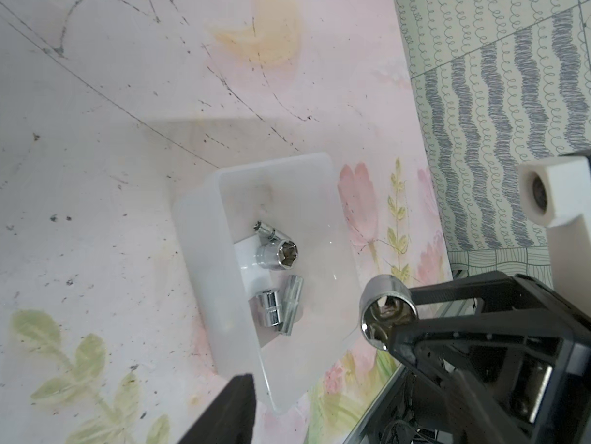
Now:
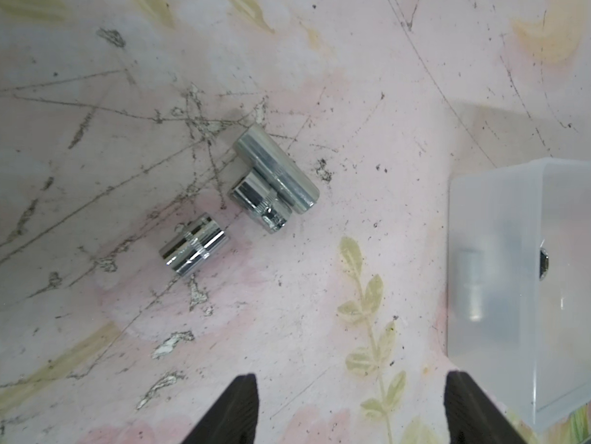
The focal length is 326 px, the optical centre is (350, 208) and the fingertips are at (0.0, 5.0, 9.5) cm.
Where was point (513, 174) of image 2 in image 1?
[206, 189]
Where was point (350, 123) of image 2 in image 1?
out of view
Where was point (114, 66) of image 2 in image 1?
out of view
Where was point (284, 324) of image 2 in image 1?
out of view
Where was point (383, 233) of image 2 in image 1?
[86, 286]
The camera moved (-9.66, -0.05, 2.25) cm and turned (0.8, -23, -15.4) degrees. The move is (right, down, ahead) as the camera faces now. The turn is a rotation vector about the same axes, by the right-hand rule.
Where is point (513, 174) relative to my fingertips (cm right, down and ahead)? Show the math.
Same point in image 1: (206, 189)
Lens distortion: small
Corrected for the turn = (206, 189) rotated by (-0.8, 23, 15.4) degrees = (352, 177)
Disparity in x = 352 - 513 = -161 px
Pixels from centre = 352 - 350 = 2 px
Depth = (focal length * move right - pixels from centre * move ahead) / disparity = (326 * (-9.66) - 2 * 2.25) / (-161) = (-3149.16 - 4.5) / (-161) = -3153.66 / (-161) = 19.6 cm
Right of the camera = (x - centre x) * depth / focal length = (513 - 350) * 19.6 / 326 = 9.8 cm
Down from the camera = (y - centre y) * depth / focal length = (174 - 208) * 19.6 / 326 = -2.0 cm
Offset = (right, down, depth) - fingertips = (9.8, -2.0, 19.6) - (0.0, 5.0, 9.5) = (9.8, -7.0, 10.1) cm
Between the fingers? no
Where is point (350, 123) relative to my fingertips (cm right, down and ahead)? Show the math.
Same point in image 1: out of view, so can't triangulate
Depth by eye ~ 19.9 cm
Right of the camera ~ 0.0 cm
Down from the camera ~ -4.9 cm
Offset = (right, down, depth) - fingertips = (0.0, -4.9, 19.9) - (0.0, 5.0, 9.5) = (0.0, -9.9, 10.4) cm
Between the fingers? no
